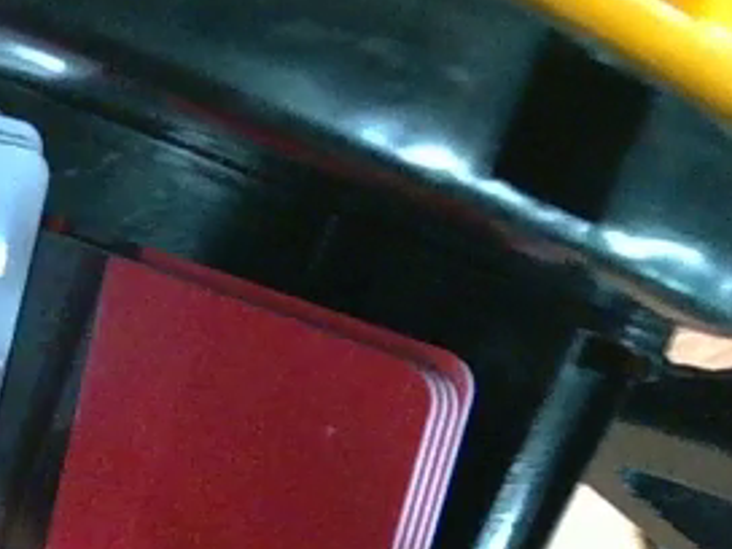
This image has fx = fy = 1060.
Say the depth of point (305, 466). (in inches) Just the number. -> 3.5
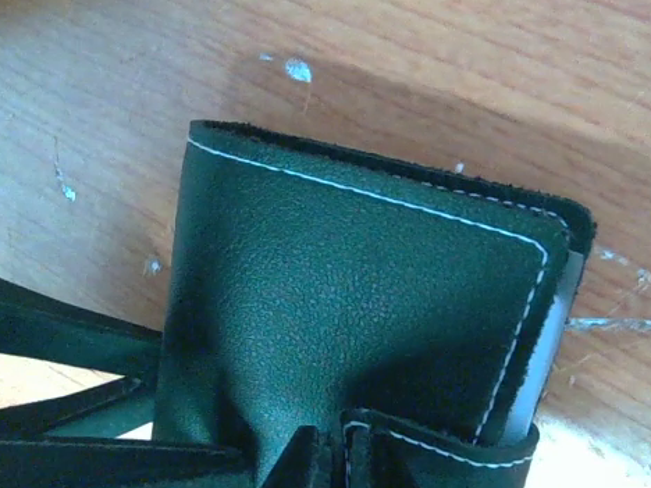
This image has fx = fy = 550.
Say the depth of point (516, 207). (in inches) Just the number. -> 3.2
